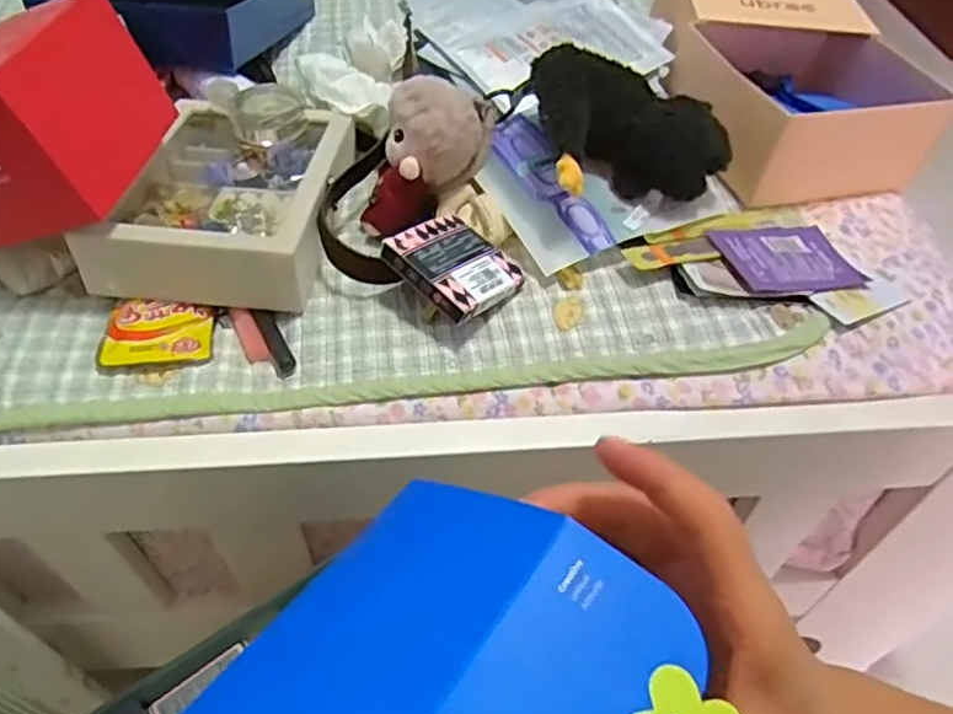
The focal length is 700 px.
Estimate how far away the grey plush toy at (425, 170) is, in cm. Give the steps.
Endpoints: (412, 76), (411, 226)
Real size ~ 10.9 cm
Size in pixels = sqrt((412 - 411)**2 + (226 - 76)**2) = 150 px
Distance = focal length * real size / size in pixels = 700 * 10.9 / 150 = 50.9 cm
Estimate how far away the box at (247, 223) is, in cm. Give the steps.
Endpoints: (65, 234), (318, 234)
Real size ~ 18.8 cm
Size in pixels = 318 - 65 = 253 px
Distance = focal length * real size / size in pixels = 700 * 18.8 / 253 = 52.0 cm
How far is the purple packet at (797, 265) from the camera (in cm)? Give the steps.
Endpoints: (706, 234), (867, 280)
Real size ~ 11.5 cm
Size in pixels = sqrt((867 - 706)**2 + (280 - 234)**2) = 167 px
Distance = focal length * real size / size in pixels = 700 * 11.5 / 167 = 48.2 cm
